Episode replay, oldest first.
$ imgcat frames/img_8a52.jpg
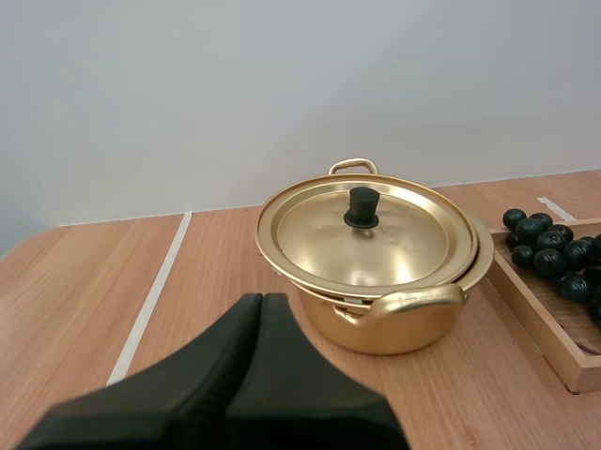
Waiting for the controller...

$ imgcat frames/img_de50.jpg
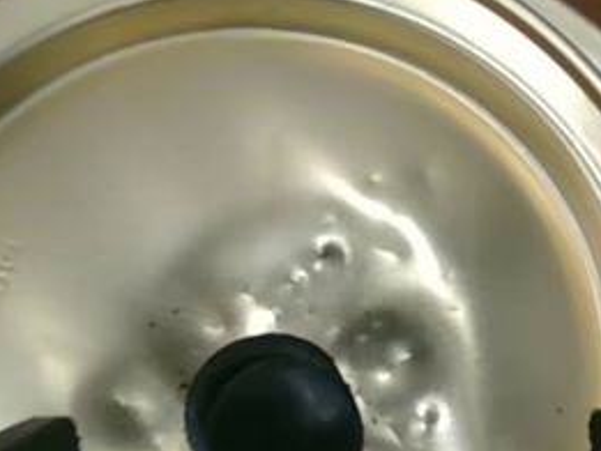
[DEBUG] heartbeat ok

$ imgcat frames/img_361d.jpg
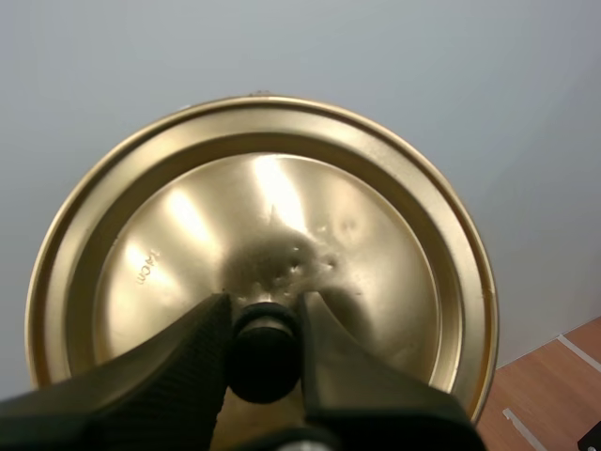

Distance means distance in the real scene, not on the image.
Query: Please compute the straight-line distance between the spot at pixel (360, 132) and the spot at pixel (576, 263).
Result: The Euclidean distance from the spot at pixel (360, 132) to the spot at pixel (576, 263) measures 55.3 centimeters.
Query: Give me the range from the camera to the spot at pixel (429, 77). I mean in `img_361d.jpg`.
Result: The picture puts the spot at pixel (429, 77) at a depth of 33.3 centimeters.
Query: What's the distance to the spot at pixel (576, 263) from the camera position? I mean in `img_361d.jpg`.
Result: The distance between the lens and the spot at pixel (576, 263) is 54.1 centimeters.
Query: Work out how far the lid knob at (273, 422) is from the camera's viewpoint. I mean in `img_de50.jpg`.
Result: The camera sees the lid knob at (273, 422) at a depth of 13.6 centimeters.
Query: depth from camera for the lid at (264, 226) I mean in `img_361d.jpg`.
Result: The picture puts the lid at (264, 226) at a depth of 15.0 centimeters.
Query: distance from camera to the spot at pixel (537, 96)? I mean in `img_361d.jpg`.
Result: The distance between the lens and the spot at pixel (537, 96) is 38.5 centimeters.
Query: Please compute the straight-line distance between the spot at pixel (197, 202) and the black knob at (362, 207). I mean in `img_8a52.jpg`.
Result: The distance separating the spot at pixel (197, 202) and the black knob at (362, 207) is roughly 29.5 centimeters.
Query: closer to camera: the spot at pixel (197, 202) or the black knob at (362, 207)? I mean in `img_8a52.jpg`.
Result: Comparing how far the spot at pixel (197, 202) and the black knob at (362, 207) are from the camera, the nearer is the black knob at (362, 207).
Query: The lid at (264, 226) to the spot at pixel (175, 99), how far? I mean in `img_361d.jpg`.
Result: distance from the lid at (264, 226) to the spot at pixel (175, 99) is roughly 16.9 centimeters
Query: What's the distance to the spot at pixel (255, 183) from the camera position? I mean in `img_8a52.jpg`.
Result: The distance between the camera and the spot at pixel (255, 183) comes out to 49.0 centimeters.
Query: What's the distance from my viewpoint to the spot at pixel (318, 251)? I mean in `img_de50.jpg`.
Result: The distance from the camera to the spot at pixel (318, 251) is 16.2 centimeters.
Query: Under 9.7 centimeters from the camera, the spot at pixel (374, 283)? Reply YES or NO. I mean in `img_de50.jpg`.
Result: NO.
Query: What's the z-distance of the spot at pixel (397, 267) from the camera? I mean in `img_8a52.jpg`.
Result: In camera coordinates, the spot at pixel (397, 267) has a depth of 24.9 centimeters.
